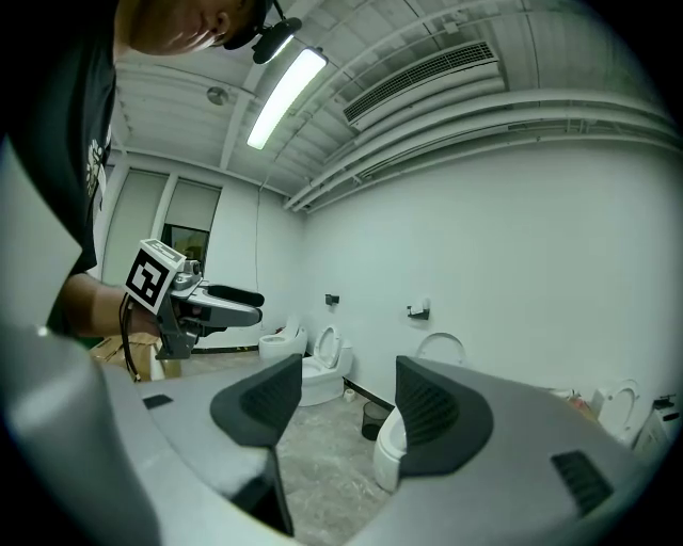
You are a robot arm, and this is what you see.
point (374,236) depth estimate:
1.82 m
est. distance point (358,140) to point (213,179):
2.32 m
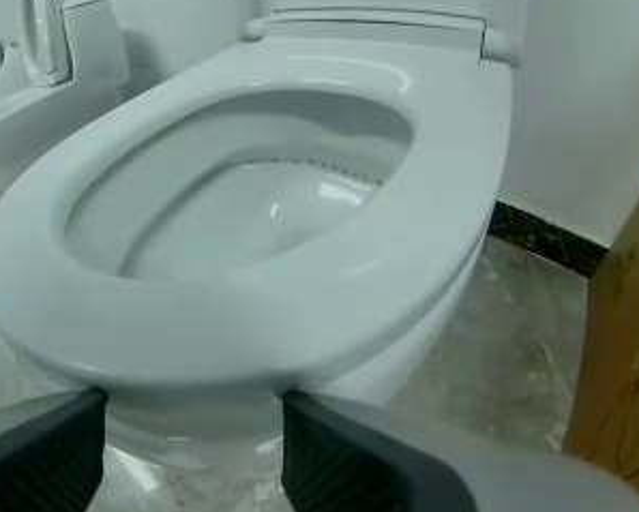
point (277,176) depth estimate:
0.47 m
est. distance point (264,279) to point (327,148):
0.34 m
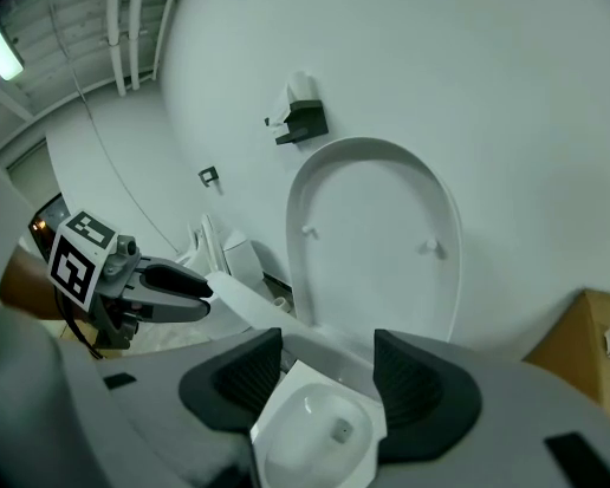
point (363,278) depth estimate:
0.37 m
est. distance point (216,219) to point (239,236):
1.10 m
